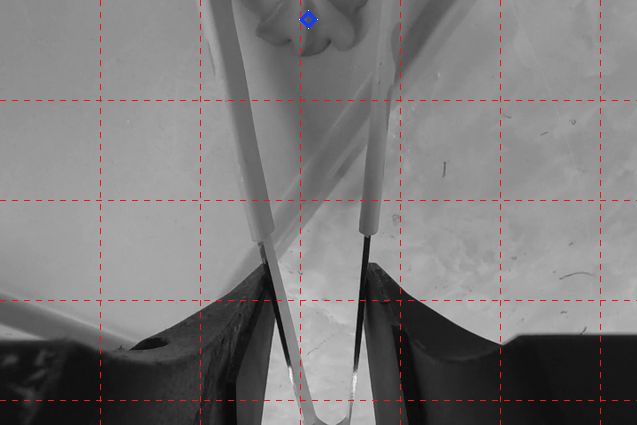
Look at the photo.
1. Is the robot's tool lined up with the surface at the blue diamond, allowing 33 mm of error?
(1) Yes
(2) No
2
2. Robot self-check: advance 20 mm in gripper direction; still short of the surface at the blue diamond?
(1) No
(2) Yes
2
